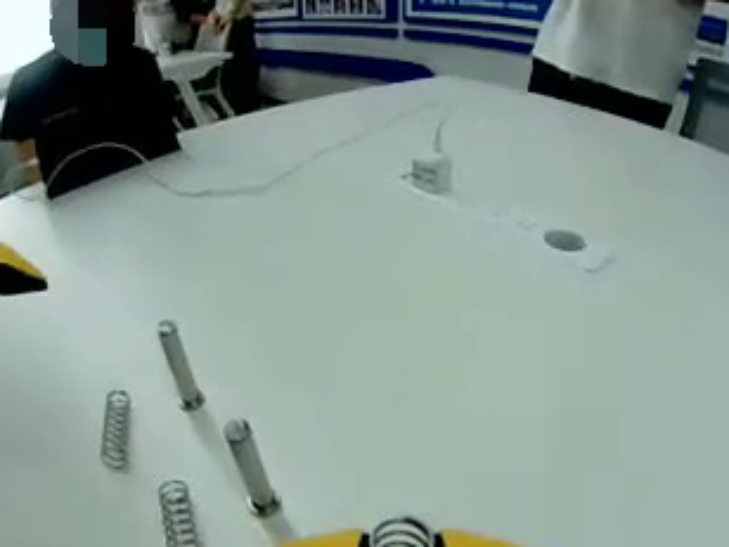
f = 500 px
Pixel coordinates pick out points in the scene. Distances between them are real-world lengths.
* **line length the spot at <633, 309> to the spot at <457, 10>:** 262.0 cm
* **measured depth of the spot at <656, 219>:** 47.9 cm
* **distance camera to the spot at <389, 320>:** 34.8 cm
